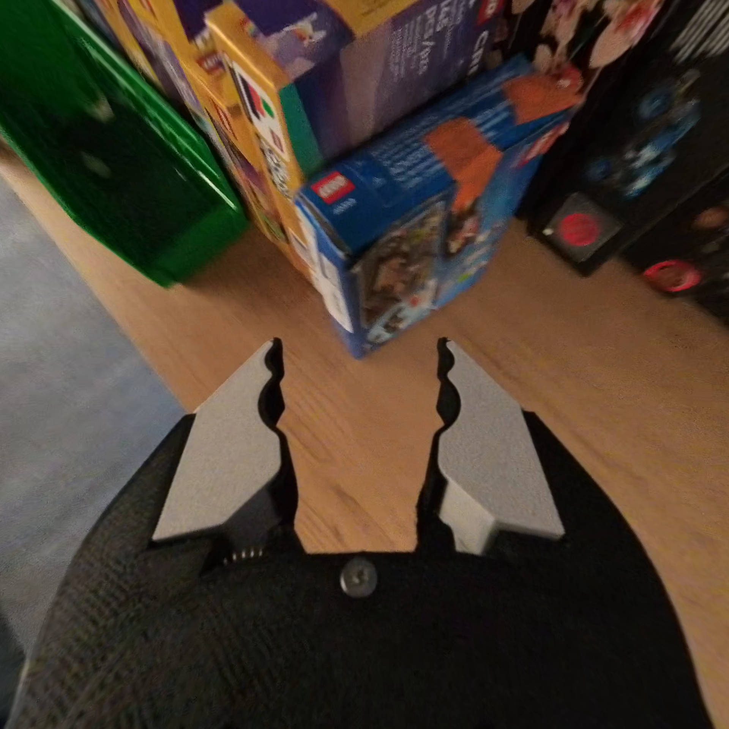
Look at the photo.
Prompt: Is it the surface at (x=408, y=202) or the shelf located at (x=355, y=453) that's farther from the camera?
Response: The shelf located at (x=355, y=453)

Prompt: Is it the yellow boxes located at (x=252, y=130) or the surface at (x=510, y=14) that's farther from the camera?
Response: The surface at (x=510, y=14)

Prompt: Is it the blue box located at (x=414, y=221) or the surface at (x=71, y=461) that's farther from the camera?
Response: The surface at (x=71, y=461)

